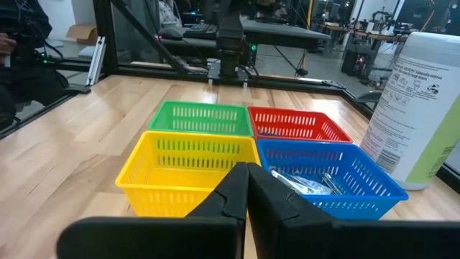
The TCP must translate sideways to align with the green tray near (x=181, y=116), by 10 cm left.
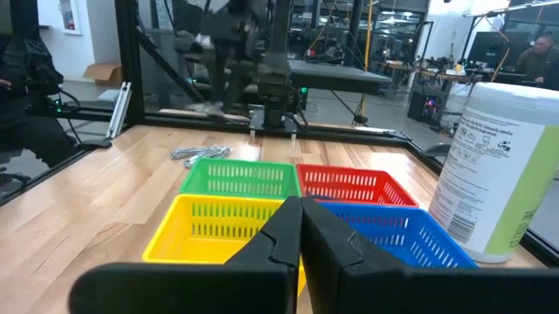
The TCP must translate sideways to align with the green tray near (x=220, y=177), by 10 cm left.
